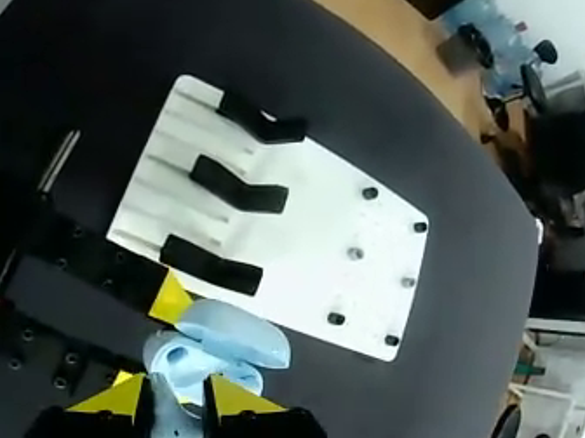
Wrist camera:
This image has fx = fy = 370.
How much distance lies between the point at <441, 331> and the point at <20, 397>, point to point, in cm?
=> Around 43.2 cm.
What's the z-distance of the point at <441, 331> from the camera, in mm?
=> 406 mm or so.
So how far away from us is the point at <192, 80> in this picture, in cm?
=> Roughly 27.4 cm.
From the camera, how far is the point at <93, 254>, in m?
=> 0.123 m or so.
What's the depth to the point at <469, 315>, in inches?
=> Close to 17.4 in.
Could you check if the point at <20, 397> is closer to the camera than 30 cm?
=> yes
